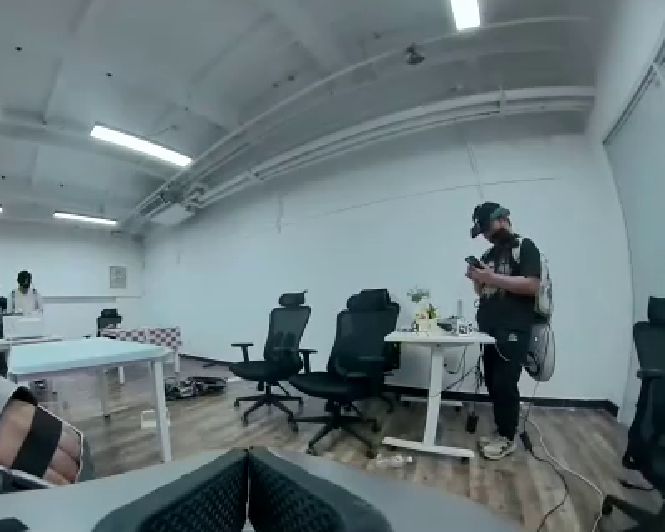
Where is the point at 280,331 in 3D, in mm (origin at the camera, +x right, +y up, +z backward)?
(-482, -619, -2312)

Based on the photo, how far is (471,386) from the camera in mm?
2309

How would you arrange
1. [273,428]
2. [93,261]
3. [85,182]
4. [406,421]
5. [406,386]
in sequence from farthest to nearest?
[93,261] > [85,182] > [406,386] > [406,421] > [273,428]

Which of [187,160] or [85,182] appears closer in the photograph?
[187,160]

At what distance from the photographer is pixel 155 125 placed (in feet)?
9.017

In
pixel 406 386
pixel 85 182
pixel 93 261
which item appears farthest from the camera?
pixel 93 261

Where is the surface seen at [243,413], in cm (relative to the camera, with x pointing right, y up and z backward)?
(-72.1, -127.5, -184.4)

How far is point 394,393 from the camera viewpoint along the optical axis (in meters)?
2.551

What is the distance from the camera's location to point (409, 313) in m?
2.679

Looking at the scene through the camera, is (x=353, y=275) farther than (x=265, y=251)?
No

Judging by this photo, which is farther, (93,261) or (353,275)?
(93,261)

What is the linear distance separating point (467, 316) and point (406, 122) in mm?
1922

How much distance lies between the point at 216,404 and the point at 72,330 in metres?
4.256

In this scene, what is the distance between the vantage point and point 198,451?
116.2 centimetres

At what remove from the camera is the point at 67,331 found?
307.4 centimetres

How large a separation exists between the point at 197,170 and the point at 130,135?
5.263 feet

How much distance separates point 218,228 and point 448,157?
3.416 metres

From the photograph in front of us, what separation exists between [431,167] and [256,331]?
2.999m

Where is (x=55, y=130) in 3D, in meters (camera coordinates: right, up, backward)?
(-3.078, 1.954, -1.806)

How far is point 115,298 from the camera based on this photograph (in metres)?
4.185

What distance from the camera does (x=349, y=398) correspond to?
1357 millimetres

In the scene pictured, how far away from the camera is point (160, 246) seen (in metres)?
4.756

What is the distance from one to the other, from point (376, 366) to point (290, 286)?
75.55 inches
